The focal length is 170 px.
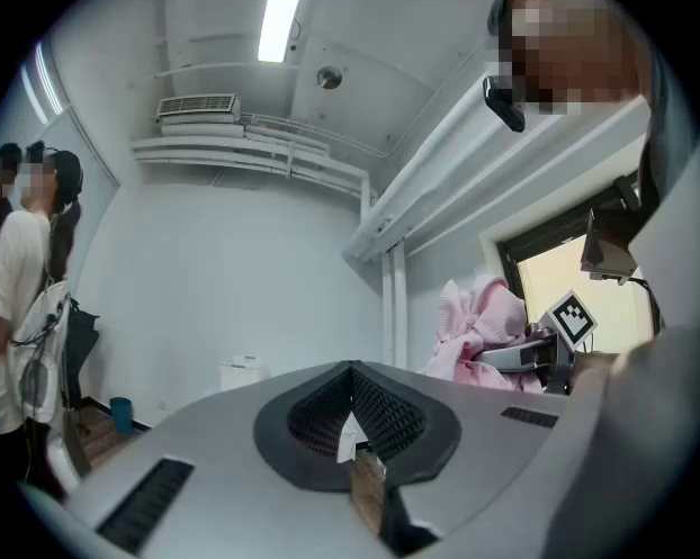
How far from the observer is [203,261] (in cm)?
61.9

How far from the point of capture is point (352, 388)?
0.096m

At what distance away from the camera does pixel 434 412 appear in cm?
4.7

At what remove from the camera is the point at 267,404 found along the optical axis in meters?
0.055
